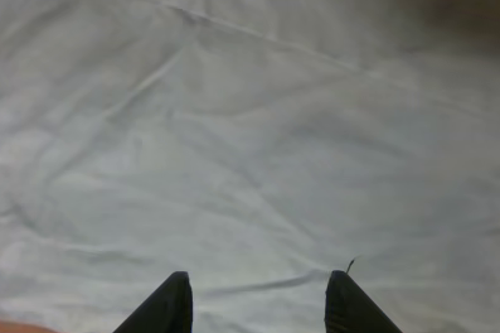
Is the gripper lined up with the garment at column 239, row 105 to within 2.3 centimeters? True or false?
True
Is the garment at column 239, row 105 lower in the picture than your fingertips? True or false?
False.
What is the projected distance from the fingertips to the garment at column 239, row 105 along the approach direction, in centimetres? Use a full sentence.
Along where the gripper points, the separation between its tips and the garment at column 239, row 105 is 14.0 centimeters.
